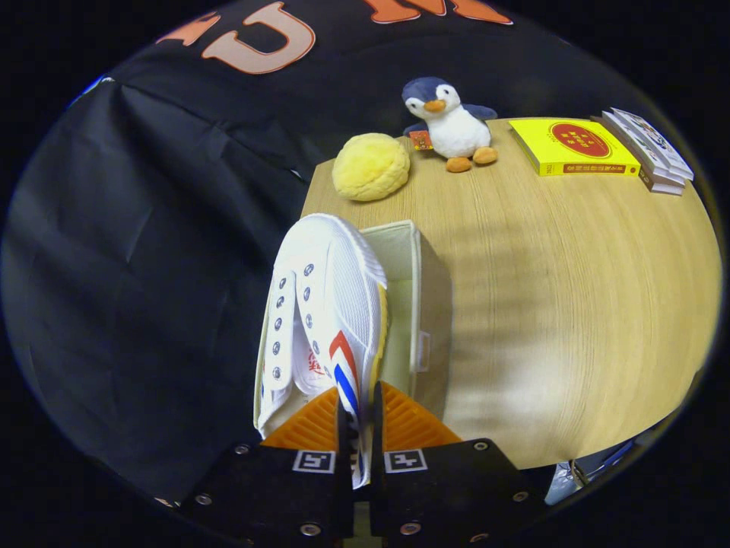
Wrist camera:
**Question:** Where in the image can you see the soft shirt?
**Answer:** I can't spot any soft shirt.

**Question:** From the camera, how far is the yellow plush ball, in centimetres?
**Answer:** 41.9 cm

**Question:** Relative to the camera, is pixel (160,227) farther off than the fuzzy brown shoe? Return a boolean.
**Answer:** I don't see a fuzzy brown shoe.

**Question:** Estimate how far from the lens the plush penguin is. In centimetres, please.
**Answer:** 35.7 cm

